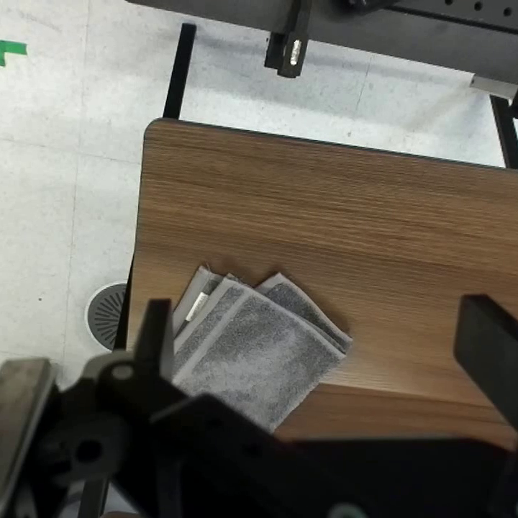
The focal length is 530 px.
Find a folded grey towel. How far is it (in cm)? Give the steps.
Pixel: (265, 352)
Opposite edges: (178, 305), (322, 377)
Span in the image = sqrt((322 - 178)^2 + (377 - 305)^2) = 161 px
Actual span ≈ 19.9 cm
Depth = focal length * actual span / span in the image = 530 * 19.9 / 161 = 65.5 cm
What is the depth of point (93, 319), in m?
1.412
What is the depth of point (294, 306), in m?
0.592
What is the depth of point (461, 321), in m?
0.159
